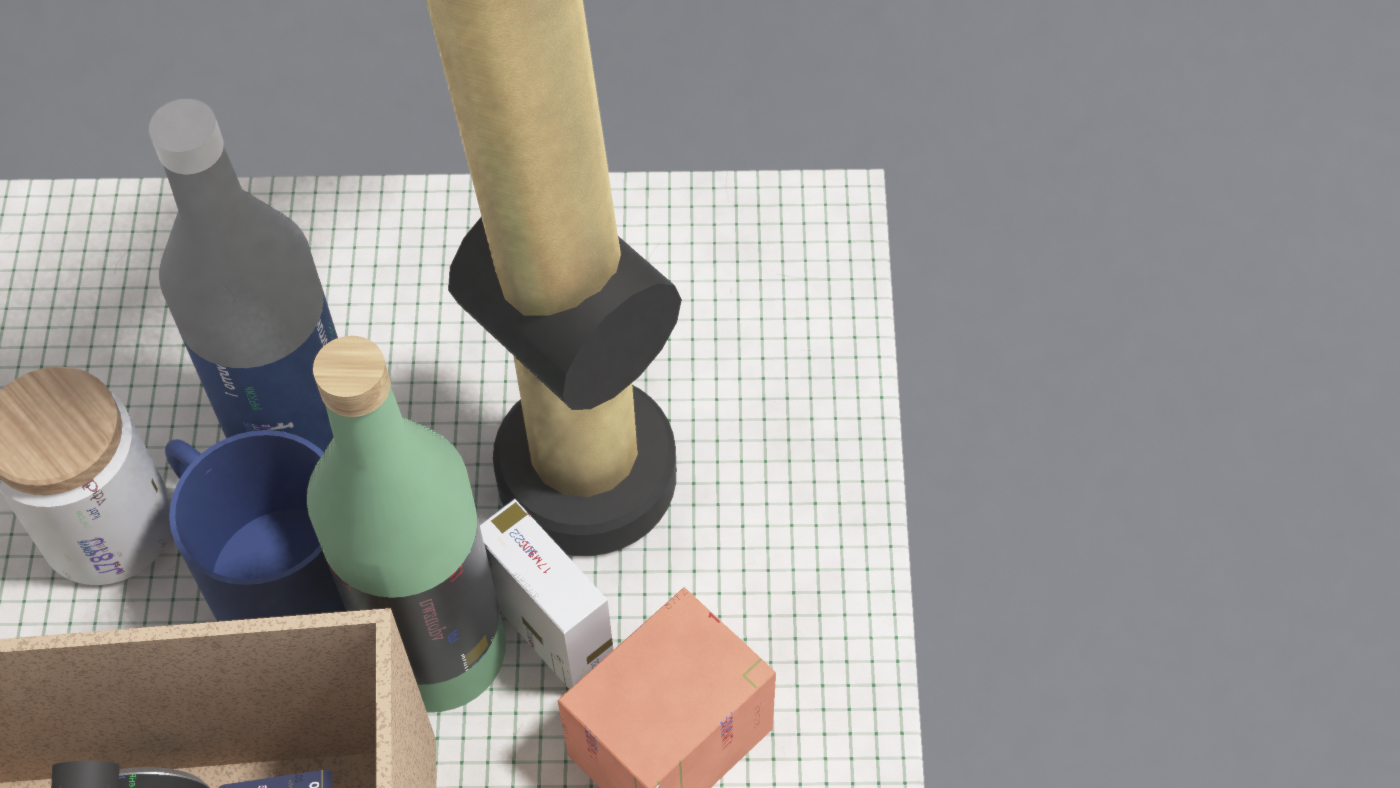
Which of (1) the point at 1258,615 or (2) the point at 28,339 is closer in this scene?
(2) the point at 28,339

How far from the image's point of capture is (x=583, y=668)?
3.541 feet

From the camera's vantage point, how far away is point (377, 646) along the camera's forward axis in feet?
3.054

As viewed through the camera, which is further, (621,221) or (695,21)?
(695,21)

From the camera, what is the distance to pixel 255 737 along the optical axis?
41.25 inches

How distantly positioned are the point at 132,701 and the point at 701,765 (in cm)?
28.3

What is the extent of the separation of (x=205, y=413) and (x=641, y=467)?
0.266 meters

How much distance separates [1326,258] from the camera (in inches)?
91.60

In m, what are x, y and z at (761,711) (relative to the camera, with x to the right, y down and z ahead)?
(0.032, 0.163, 1.046)

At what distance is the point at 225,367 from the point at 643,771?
0.962 ft

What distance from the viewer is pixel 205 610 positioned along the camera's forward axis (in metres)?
1.126

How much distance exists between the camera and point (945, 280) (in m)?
2.317

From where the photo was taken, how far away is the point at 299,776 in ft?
3.165

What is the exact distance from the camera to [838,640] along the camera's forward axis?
1.113m

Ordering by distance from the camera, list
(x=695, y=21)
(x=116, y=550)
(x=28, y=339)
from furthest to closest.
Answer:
(x=695, y=21) → (x=28, y=339) → (x=116, y=550)

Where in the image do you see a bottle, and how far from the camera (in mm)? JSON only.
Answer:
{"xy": [240, 286], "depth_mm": 985}

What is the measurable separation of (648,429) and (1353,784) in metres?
1.164

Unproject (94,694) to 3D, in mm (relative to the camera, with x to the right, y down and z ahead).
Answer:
(-293, 145, 982)
